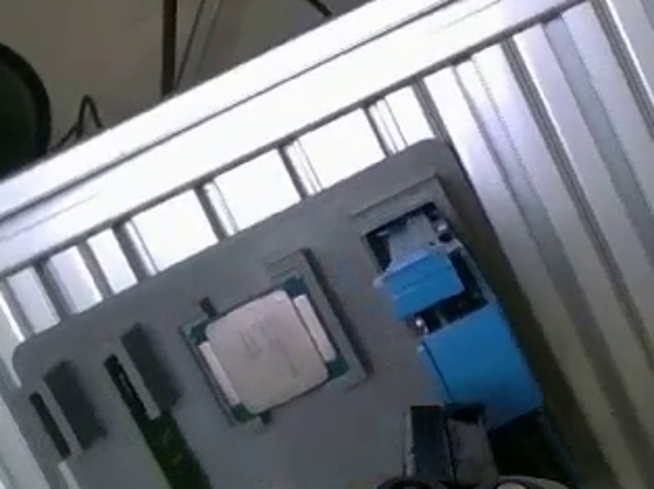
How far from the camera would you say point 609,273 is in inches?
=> It's about 13.3 inches away.
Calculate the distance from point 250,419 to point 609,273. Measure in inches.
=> Somewhere around 6.3 inches.
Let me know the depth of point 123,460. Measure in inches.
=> About 14.2 inches.
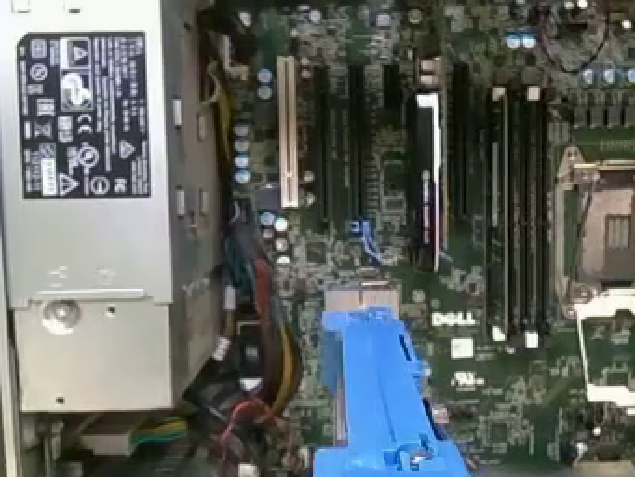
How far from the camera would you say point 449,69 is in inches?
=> It's about 17.4 inches away.
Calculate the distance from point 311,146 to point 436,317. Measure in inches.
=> Somewhere around 5.0 inches.
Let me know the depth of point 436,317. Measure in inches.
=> About 17.7 inches.
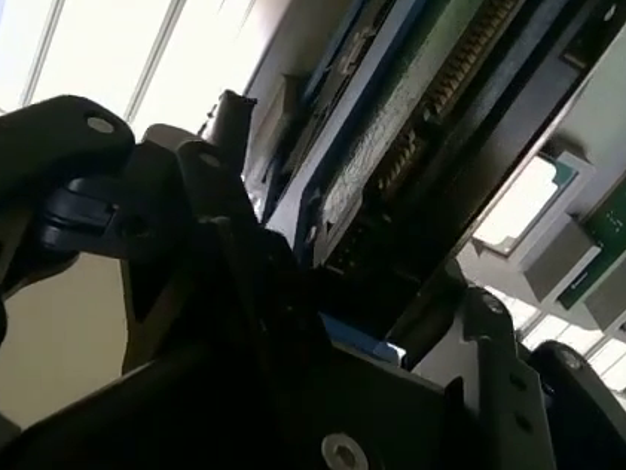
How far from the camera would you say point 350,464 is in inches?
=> It's about 2.7 inches away.
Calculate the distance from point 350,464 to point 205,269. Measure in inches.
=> Somewhere around 1.5 inches.
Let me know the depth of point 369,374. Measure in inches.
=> About 3.5 inches.
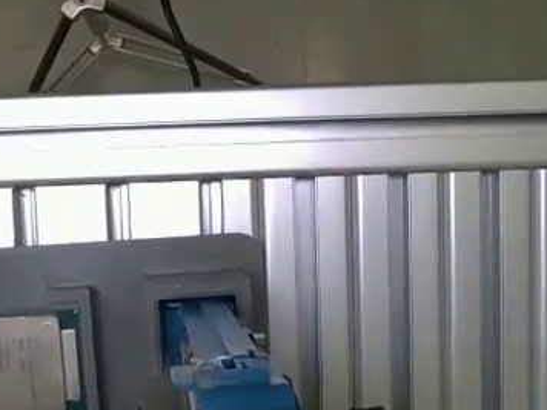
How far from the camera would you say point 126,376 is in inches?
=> It's about 9.5 inches away.
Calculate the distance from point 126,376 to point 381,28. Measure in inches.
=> Somewhere around 39.4 inches.
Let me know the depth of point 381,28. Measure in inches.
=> About 44.6 inches.
